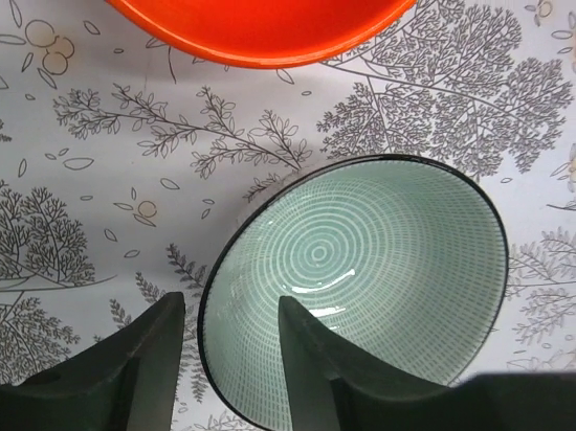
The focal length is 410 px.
Question: To hide the part of the lime green bowl at (386, 245), which half of the photo should you cover, the left or right?
Answer: right

Question: Would cropping away the left half of this picture keep the part of the lime green bowl at (386, 245) in view?
Answer: yes

